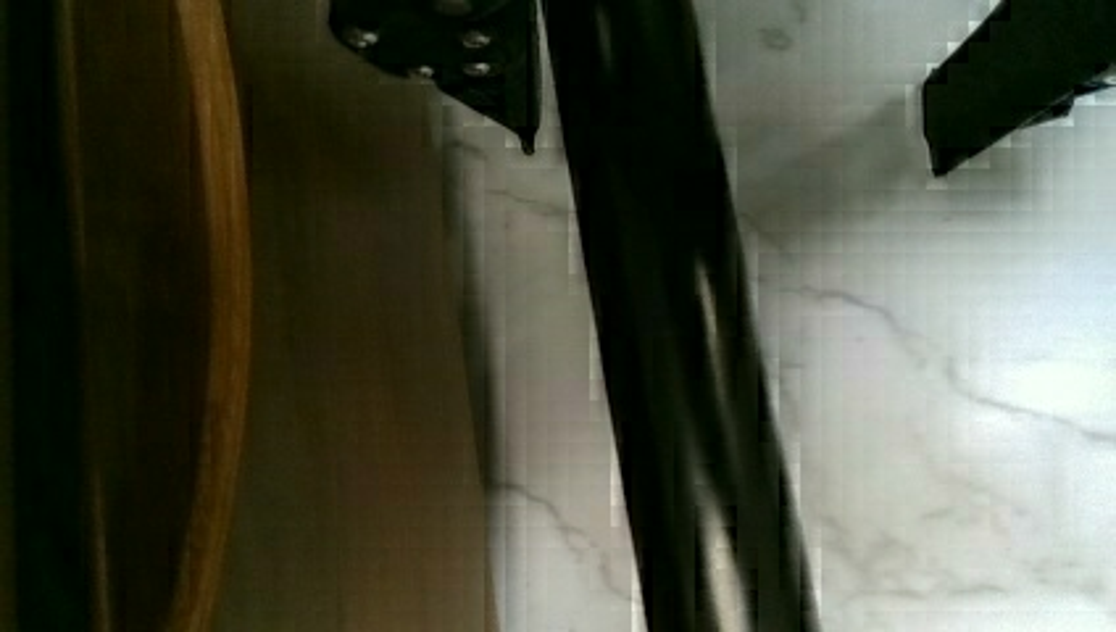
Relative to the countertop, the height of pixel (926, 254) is 0.0 cm.
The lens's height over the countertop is 18.8 cm.
